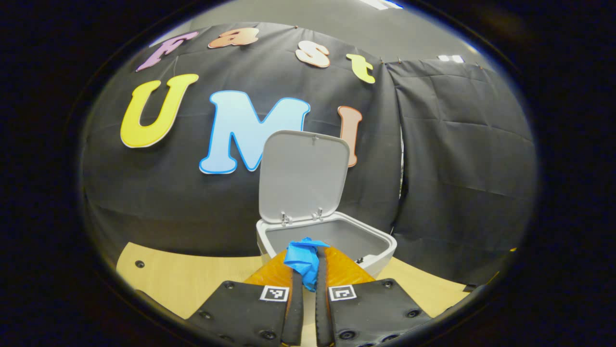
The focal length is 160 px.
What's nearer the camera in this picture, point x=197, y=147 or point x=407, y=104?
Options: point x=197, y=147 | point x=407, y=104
point x=197, y=147

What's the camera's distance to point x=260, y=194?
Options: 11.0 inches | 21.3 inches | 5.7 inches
11.0 inches

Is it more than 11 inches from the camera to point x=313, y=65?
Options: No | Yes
Yes

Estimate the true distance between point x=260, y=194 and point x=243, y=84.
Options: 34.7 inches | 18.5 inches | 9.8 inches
18.5 inches

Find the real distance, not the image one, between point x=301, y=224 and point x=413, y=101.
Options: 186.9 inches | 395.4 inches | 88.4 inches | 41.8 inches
41.8 inches

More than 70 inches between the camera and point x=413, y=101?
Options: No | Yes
No

